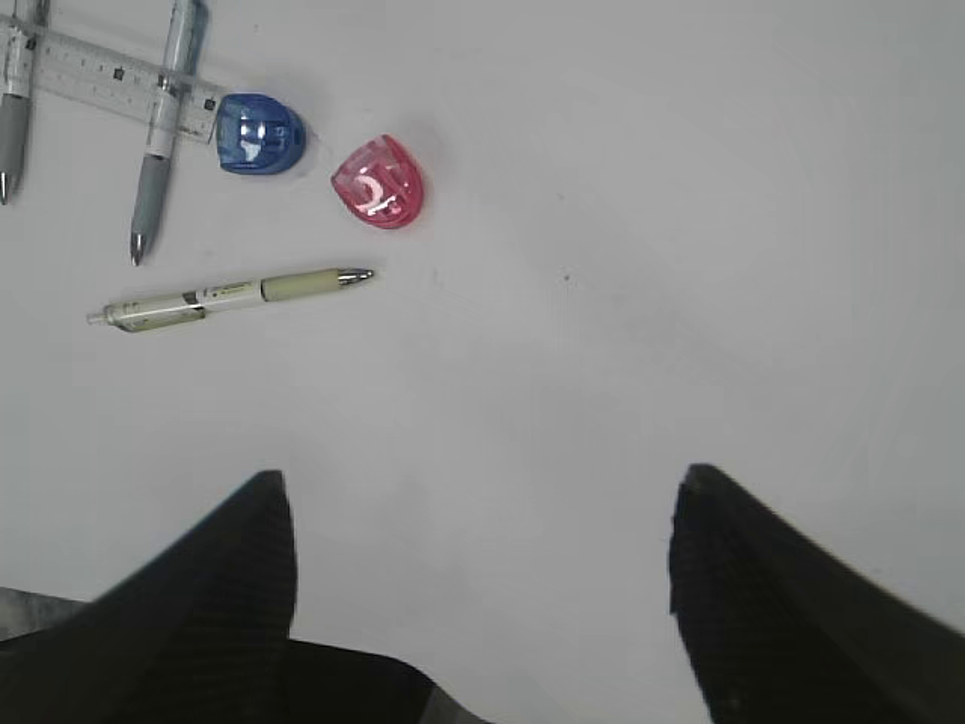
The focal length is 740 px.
Question: distance left right from fingers to the grey grip at pixel (153, 187)? Tell me briefly.
Answer: 15.6cm left, more or less.

Question: Figure out the distance from the fingertips to the blue pencil sharpener. Tell me briefly.
Answer: approx 28.2cm

Question: Along the viewing direction, how far away is the grey grip at pixel (153, 187)? Answer in a sentence.
Answer: The camera is 37.0cm from the grey grip at pixel (153, 187).

